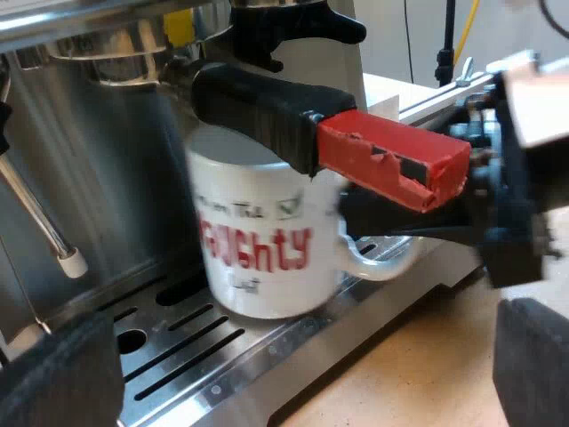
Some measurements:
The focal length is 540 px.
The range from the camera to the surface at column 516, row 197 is 204 millimeters.
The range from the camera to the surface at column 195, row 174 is 270 millimeters.
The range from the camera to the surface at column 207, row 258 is 301 millimeters.
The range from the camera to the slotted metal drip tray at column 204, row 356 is 292 millimeters.
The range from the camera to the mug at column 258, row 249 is 276 millimeters.
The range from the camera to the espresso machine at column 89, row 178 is 313 millimeters.
